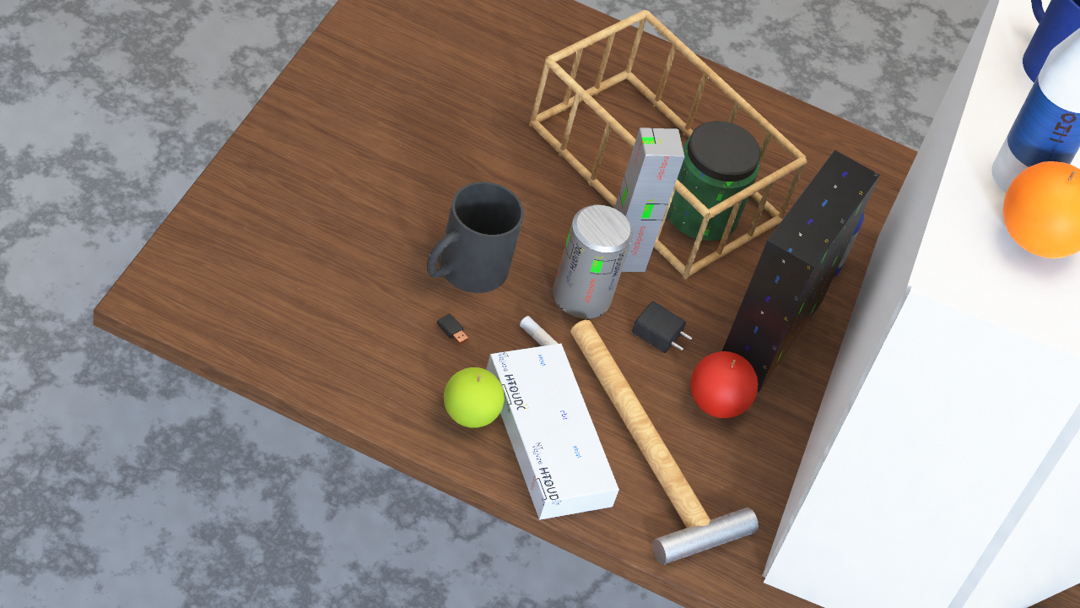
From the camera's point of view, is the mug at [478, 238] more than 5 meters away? No.
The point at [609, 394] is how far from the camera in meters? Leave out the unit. 2.22
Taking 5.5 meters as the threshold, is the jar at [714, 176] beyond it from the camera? No.
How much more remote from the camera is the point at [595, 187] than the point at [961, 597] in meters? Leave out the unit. 0.38
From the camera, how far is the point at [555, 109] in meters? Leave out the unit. 2.47
